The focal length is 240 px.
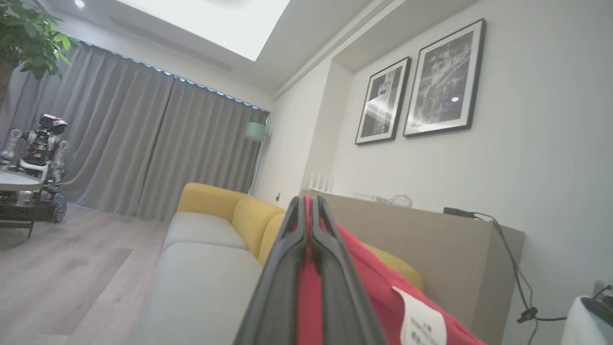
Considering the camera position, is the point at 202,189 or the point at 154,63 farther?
the point at 154,63

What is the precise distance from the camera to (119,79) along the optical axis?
2.852m

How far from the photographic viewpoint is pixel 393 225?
3.531ft

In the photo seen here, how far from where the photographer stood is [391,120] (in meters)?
1.582

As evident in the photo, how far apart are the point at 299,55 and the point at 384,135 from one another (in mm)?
1585

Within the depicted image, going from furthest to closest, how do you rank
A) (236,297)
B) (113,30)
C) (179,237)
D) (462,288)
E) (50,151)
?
(113,30) > (50,151) > (179,237) > (236,297) > (462,288)

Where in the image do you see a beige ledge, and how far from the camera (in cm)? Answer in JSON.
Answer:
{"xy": [421, 240], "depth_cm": 93.5}

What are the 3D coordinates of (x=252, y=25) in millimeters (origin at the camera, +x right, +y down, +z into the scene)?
(-483, -1318, 2171)

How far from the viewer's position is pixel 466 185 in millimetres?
1046

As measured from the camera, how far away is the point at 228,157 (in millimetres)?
3443

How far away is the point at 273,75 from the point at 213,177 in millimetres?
1657

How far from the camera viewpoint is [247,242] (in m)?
1.904

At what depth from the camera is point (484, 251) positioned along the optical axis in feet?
2.395

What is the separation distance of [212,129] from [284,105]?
3.707ft

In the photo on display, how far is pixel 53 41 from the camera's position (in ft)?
6.579

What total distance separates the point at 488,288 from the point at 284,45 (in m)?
2.627

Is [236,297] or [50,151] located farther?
[50,151]

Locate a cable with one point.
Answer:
[514, 258]

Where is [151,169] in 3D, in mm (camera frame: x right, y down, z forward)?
(-1987, 52, 3017)
